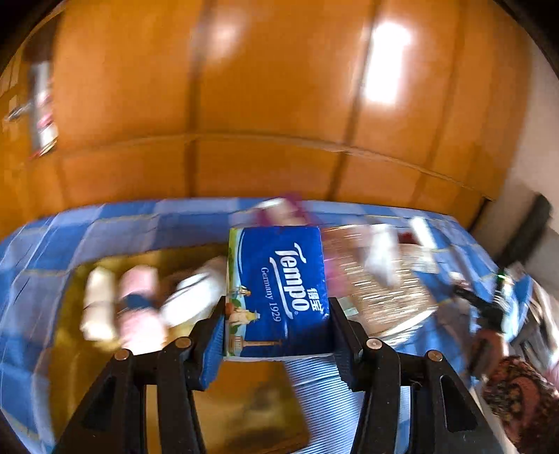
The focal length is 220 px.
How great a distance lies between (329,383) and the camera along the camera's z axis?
0.202 m

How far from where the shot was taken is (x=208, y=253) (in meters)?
0.306

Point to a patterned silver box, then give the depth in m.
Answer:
[381, 291], 0.208 m

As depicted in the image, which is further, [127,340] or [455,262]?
[455,262]

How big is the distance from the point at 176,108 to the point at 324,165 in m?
0.391

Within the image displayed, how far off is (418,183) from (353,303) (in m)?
0.691

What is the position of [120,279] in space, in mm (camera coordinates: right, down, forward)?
(-250, 77, 263)

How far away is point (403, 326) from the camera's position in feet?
0.589

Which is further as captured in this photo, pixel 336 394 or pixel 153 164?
pixel 153 164

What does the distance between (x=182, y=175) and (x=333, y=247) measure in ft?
1.276

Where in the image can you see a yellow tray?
(77, 374)

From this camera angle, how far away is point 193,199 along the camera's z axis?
48.1 centimetres

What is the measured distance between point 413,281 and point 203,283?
26.3cm

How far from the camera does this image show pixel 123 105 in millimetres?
317

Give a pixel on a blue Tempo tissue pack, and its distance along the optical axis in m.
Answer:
[278, 291], 0.101 m

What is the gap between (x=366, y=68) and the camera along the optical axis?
399 millimetres

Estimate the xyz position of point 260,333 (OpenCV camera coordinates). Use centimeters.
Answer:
(-0.9, 4.9, 9.0)

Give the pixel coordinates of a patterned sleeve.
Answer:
(518,396)

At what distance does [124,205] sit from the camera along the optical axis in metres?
0.425

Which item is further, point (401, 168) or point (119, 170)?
point (401, 168)

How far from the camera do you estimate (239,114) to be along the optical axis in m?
0.420
